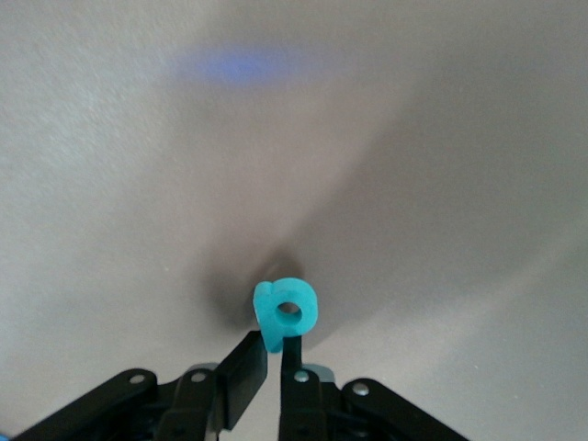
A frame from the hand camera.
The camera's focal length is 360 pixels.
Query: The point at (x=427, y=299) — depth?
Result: 16.3 centimeters
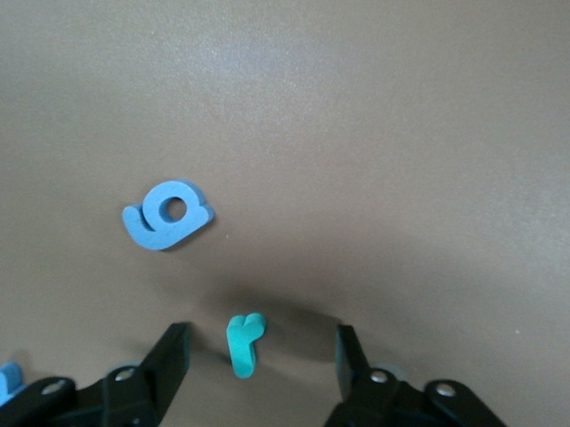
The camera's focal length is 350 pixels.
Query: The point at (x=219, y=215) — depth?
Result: 14.7 centimeters
